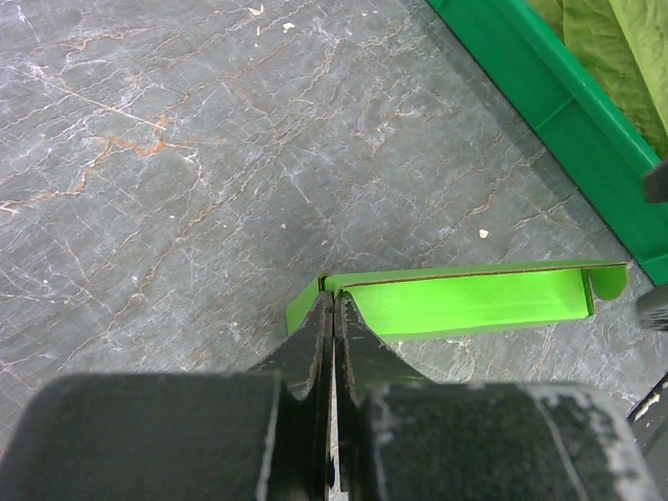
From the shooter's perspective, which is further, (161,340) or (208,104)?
(208,104)

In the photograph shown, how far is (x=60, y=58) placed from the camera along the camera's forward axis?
0.242m

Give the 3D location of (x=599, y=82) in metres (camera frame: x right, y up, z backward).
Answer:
(0.169, 0.110, -0.263)

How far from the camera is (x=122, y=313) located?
0.681 feet

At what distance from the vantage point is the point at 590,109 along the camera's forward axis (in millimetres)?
263

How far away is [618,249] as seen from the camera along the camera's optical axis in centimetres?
30.6

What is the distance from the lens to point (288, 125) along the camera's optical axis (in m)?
0.267

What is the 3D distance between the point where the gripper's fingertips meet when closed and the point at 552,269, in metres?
0.092

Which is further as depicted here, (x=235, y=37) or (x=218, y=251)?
(x=235, y=37)

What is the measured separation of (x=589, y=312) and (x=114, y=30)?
0.315 m

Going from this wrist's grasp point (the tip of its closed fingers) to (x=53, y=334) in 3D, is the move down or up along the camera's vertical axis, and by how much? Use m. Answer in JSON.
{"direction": "down", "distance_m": 0.021}

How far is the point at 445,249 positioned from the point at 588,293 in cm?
9.8

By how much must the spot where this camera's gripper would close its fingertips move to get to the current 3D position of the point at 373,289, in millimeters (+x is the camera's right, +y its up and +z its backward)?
(15, 4, -12)

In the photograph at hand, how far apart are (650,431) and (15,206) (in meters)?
0.400

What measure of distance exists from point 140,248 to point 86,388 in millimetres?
206

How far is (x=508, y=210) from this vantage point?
0.291 m

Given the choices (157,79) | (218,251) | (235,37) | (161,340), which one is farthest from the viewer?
(235,37)

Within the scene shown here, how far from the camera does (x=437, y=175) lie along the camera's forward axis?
0.285m

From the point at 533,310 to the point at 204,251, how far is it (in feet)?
0.557

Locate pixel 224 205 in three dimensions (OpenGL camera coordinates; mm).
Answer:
(-68, 27, -239)

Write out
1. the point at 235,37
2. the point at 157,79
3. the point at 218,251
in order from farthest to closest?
the point at 235,37, the point at 157,79, the point at 218,251

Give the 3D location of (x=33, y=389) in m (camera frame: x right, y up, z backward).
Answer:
(-0.142, -0.064, -0.188)

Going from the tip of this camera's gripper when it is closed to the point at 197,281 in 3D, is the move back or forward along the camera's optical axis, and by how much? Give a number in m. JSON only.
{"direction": "forward", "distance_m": 0.073}

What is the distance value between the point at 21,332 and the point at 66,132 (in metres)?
0.112

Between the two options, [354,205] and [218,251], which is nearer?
[218,251]

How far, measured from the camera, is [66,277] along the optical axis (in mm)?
206

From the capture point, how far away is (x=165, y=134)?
244mm
